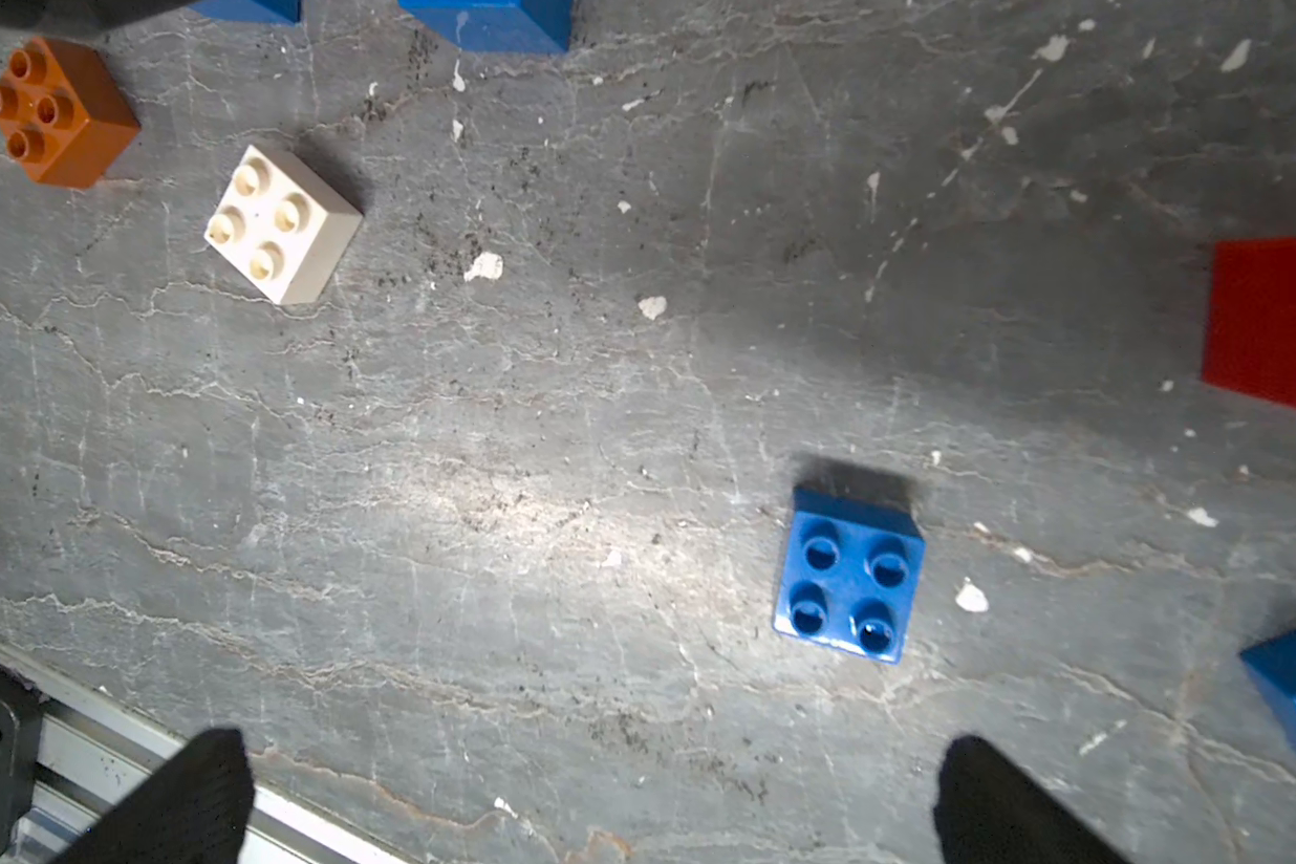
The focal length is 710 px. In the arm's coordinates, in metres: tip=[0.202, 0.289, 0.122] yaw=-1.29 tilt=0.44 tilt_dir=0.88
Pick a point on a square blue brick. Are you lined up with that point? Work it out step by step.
Square blue brick: at (849, 571)
Spot straight below the gripper: (707, 513)
Error right in the picture ≈ 0.038 m
Error up in the picture ≈ -0.006 m
Picture right, in the arm's axes = (cos(yaw), sin(yaw)) = (cos(-1.29), sin(-1.29)) = (0.277, -0.961)
Picture up, in the arm's axes = (-sin(yaw), cos(yaw)) = (0.961, 0.277)
Move = error right × picture right + error up × picture up = 0.038 × (0.277, -0.961) + (-0.006) × (0.961, 0.277) = (0.005, -0.038) m
Goal = tip + move = (0.202, 0.289) + (0.005, -0.038) = (0.207, 0.251) m
Length of the move = √(0.005² + (-0.038)²) = 0.038 m
Lined up (within 0.02 m)? 0.038 ≥ 0.02, so no
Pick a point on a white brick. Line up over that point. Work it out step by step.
White brick: at (281, 227)
Spot straight below the gripper: (707, 513)
Error right in the picture ≈ -0.121 m
Error up in the picture ≈ 0.075 m
Picture right, in the arm's axes = (cos(yaw), sin(yaw)) = (cos(-1.29), sin(-1.29)) = (0.277, -0.961)
Picture up, in the arm's axes = (-sin(yaw), cos(yaw)) = (0.961, 0.277)
Move = error right × picture right + error up × picture up = -0.121 × (0.277, -0.961) + 0.075 × (0.961, 0.277) = (0.039, 0.137) m
Goal = tip + move = (0.202, 0.289) + (0.039, 0.137) = (0.241, 0.426) m
Length of the move = √(0.039² + 0.137²) = 0.142 m
Already lined up (within 0.02 m)? 0.142 ≥ 0.02, so no
